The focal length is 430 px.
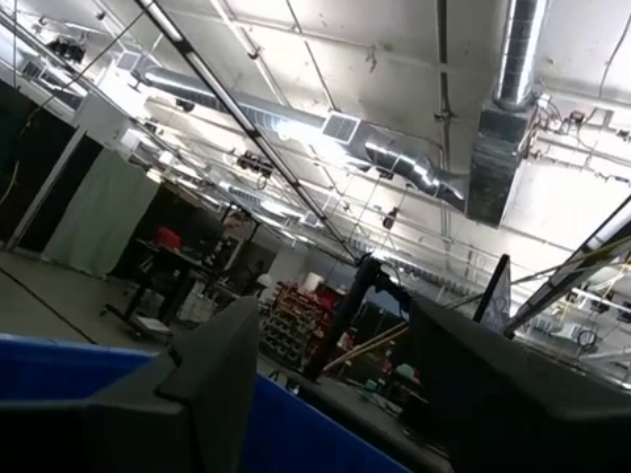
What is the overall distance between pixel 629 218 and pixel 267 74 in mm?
3185

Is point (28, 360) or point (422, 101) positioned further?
point (422, 101)

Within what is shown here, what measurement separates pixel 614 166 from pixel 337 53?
2.151 metres

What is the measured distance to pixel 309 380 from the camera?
1226 mm

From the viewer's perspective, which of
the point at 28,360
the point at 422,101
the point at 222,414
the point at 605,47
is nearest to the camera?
the point at 222,414

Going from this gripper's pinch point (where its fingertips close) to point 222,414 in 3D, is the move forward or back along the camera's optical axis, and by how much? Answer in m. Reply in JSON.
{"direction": "back", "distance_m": 0.039}

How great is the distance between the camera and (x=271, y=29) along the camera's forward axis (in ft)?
11.546

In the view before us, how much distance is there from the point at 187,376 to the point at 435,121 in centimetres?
381.1

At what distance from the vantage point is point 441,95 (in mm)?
3275

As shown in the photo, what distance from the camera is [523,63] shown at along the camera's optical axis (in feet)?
7.260

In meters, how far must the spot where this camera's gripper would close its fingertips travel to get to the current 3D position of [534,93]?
2.872

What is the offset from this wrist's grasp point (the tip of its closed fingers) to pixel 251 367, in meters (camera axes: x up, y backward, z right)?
(-0.008, 0.018, -0.019)

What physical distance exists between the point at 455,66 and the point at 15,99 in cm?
301.8

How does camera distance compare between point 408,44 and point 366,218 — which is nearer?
point 408,44

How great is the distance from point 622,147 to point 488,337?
11.213 feet

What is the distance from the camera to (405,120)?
3791 millimetres

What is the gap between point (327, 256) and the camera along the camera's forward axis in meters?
6.006

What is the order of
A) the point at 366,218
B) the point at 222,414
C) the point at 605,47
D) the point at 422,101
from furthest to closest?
the point at 366,218 > the point at 422,101 > the point at 605,47 > the point at 222,414

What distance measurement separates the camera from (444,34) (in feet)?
8.940

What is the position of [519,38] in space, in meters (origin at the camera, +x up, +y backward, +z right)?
(0.951, -2.083, 0.981)

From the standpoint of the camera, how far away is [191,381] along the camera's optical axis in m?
0.062

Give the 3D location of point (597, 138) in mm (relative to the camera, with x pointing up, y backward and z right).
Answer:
(642, -2856, 1848)

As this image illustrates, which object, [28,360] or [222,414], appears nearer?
[222,414]

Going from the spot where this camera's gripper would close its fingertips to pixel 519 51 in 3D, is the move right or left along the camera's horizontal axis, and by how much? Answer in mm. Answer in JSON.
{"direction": "right", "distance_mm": 1010}

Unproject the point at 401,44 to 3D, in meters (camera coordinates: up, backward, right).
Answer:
(1.336, -2.982, 0.594)

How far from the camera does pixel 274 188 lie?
19.456 ft

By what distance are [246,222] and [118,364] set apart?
543.9 cm
